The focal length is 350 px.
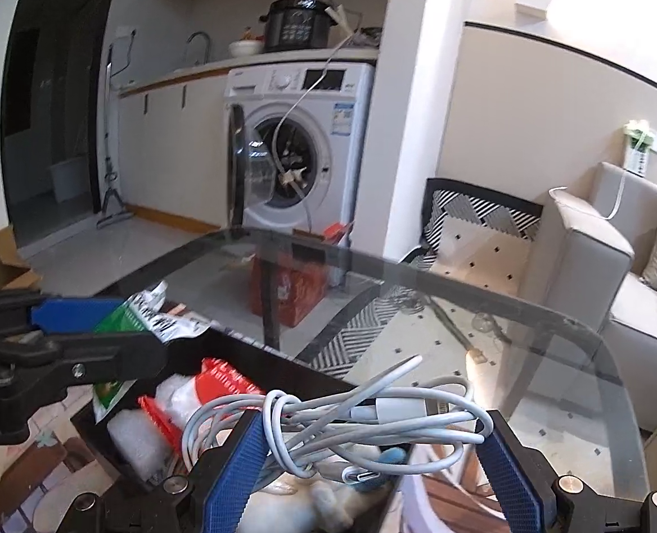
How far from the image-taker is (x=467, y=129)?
4.524ft

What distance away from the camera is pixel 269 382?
0.218 m

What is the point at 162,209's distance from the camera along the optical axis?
192.3 cm

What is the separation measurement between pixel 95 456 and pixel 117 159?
7.924 feet

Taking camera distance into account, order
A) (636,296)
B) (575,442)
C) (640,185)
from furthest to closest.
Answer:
1. (640,185)
2. (636,296)
3. (575,442)

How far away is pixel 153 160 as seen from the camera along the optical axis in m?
1.804

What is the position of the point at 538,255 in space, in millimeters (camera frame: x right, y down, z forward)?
(714, -63, 1034)

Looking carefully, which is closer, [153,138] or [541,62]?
[541,62]

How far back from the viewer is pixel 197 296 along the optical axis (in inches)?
16.19

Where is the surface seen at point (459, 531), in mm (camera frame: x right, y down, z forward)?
(82, 169, 162)

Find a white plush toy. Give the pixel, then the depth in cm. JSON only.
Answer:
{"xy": [288, 519], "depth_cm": 13.0}

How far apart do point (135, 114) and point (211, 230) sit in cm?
100.6

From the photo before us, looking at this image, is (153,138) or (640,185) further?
(153,138)

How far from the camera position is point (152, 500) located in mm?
62

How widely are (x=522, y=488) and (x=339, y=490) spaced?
4.24 inches

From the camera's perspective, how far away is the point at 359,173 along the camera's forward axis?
1.181m

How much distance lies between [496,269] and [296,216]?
3.154ft

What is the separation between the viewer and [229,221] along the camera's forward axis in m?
1.255

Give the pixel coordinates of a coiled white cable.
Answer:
[356,411]
